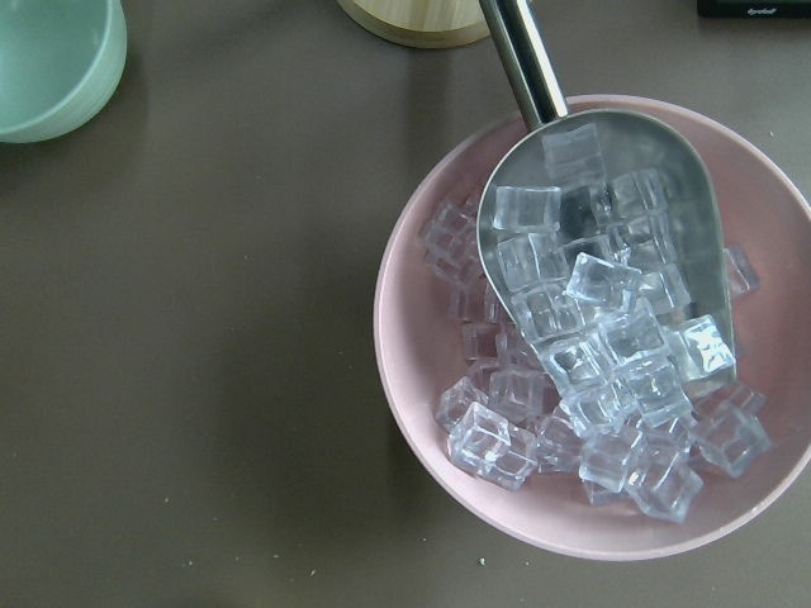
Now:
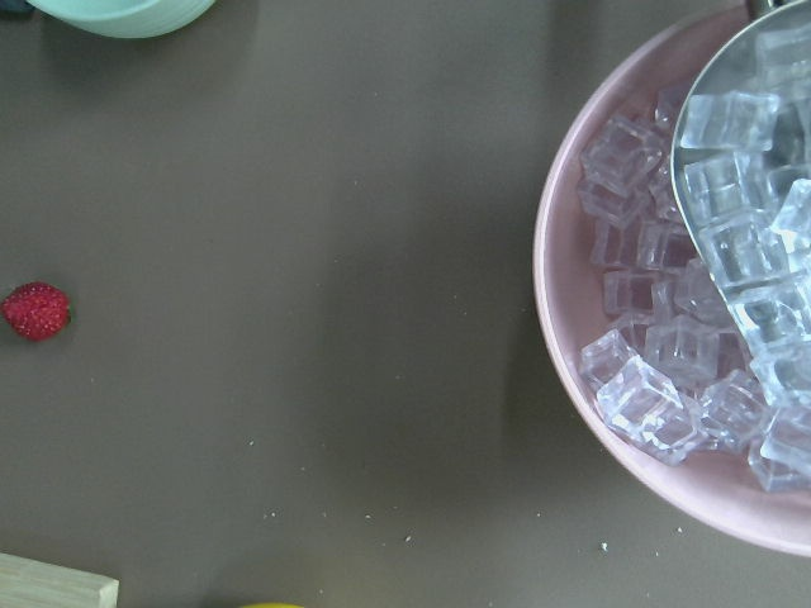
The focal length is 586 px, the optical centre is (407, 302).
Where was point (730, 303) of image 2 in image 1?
[542, 354]
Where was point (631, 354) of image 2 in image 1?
[477, 396]
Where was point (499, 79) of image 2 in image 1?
[366, 159]
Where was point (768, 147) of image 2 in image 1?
[557, 228]
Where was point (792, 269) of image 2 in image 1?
[586, 324]
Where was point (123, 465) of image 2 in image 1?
[48, 531]
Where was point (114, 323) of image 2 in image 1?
[31, 400]
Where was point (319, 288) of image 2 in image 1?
[219, 354]
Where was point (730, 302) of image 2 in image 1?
[542, 353]
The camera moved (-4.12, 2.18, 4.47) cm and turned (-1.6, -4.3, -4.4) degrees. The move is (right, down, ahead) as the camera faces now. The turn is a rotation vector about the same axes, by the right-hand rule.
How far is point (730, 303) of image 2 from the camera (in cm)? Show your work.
In image 1: (542, 354)
Lens distortion: small
Without the rotation = (542, 354) rotated by (1.6, 4.3, 4.4) degrees = (585, 351)
Parallax in x = 585 - 730 = -145 px
Pixels from centre = 585 - 407 = 178 px
Depth = (focal length * move right - pixels from centre * move ahead) / parallax = (586 * (-4.12) - 178 * 4.47) / (-145) = (-2414.32 - 795.66) / (-145) = -3209.98 / (-145) = 22.1 cm
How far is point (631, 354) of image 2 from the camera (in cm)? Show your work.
In image 1: (477, 396)
Lens distortion: small
Without the rotation = (477, 396) rotated by (1.6, 4.3, 4.4) degrees = (515, 387)
Parallax in x = 515 - 631 = -116 px
Pixels from centre = 515 - 407 = 108 px
Depth = (focal length * move right - pixels from centre * move ahead) / parallax = (586 * (-4.12) - 108 * 4.47) / (-116) = (-2414.32 - 482.76) / (-116) = -2897.08 / (-116) = 25.0 cm
